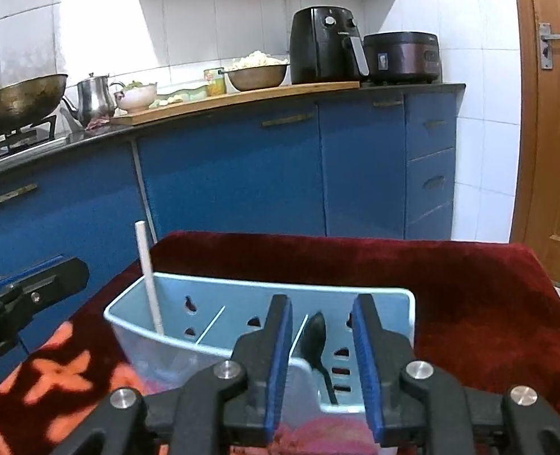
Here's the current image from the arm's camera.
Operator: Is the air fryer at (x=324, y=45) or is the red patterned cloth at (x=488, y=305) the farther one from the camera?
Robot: the air fryer
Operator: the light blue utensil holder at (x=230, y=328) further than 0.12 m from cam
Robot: yes
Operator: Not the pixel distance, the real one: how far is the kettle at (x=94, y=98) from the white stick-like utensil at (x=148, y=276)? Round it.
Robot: 0.88 m
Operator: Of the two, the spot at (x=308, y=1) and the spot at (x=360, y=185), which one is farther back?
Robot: the spot at (x=308, y=1)
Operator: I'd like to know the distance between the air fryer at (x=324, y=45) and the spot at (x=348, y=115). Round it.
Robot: 0.31 m
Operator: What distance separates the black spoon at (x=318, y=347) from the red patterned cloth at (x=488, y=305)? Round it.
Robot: 0.21 m
